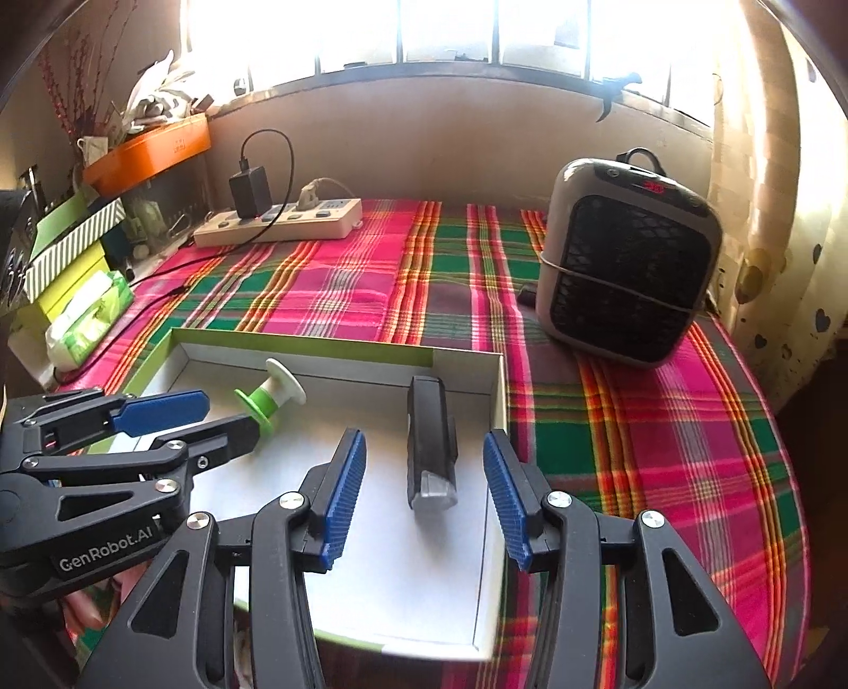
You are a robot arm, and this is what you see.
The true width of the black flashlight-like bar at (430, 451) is 2.4 cm.
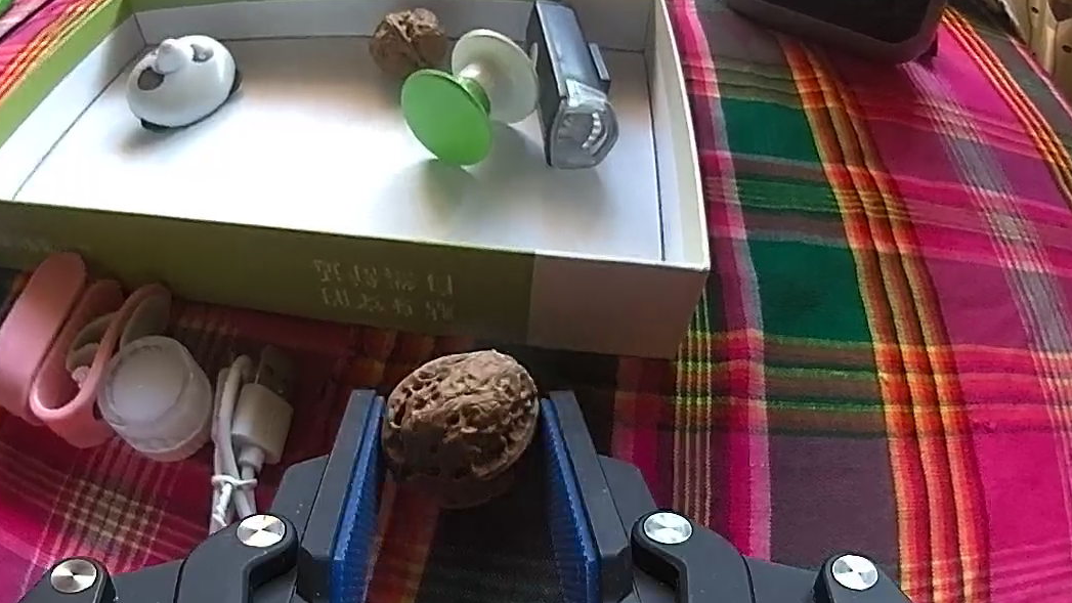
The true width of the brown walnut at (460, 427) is 2.6 cm.
